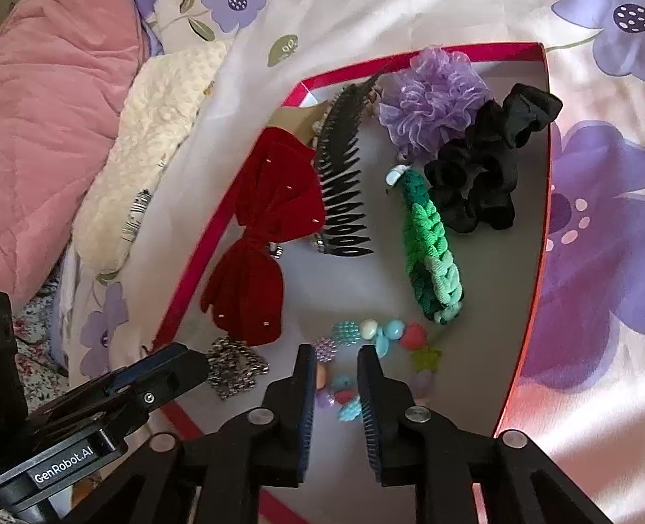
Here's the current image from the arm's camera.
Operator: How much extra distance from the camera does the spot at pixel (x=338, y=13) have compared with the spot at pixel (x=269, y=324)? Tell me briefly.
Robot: Estimated 12.6 cm.
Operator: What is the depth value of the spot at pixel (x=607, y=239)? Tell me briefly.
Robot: 9.9 cm.
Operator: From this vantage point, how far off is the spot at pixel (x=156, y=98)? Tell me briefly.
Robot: It's roughly 47.3 cm from the lens.
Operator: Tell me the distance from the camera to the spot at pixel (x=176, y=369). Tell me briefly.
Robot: Close to 14.2 cm.
